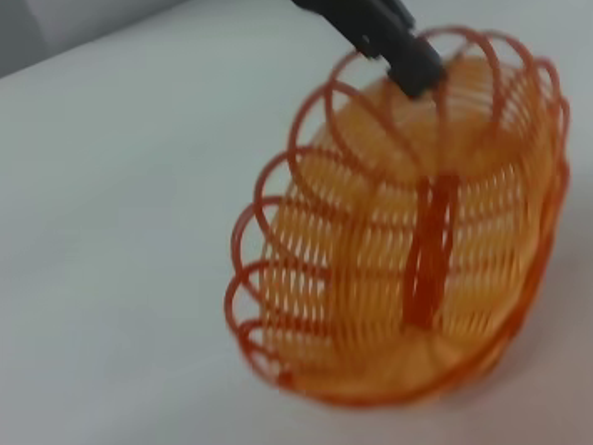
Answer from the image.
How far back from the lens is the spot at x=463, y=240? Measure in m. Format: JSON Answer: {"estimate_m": 0.45}
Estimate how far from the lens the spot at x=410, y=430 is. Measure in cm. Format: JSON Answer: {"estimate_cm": 41}
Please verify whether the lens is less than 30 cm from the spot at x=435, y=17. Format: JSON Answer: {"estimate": false}
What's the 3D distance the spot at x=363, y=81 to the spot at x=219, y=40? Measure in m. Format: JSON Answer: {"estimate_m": 0.18}
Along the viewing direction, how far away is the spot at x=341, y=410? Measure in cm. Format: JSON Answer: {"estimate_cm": 43}
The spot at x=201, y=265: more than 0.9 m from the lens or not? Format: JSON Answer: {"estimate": false}
